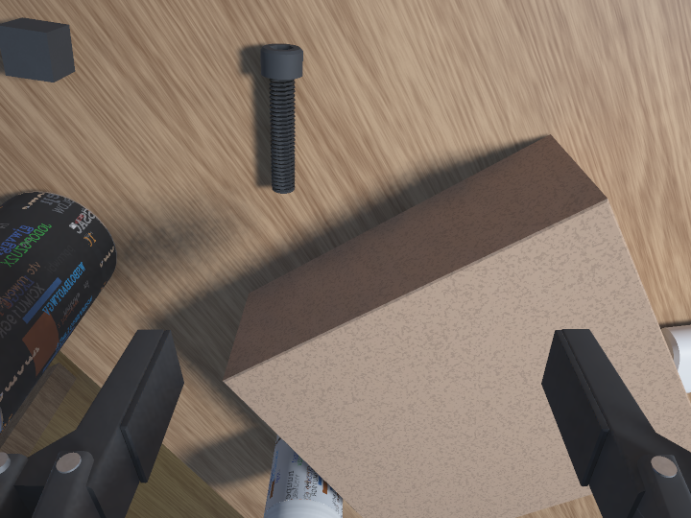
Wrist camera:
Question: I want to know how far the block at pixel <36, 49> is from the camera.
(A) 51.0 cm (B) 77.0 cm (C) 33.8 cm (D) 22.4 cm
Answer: D

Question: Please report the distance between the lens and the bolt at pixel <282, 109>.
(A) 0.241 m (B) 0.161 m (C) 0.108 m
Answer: A

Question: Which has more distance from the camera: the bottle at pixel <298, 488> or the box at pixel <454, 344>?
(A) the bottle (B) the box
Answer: A

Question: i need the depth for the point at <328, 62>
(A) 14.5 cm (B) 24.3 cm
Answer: B

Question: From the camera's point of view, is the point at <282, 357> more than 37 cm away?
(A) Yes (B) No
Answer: B

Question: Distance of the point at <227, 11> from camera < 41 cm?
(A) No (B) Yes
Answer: B

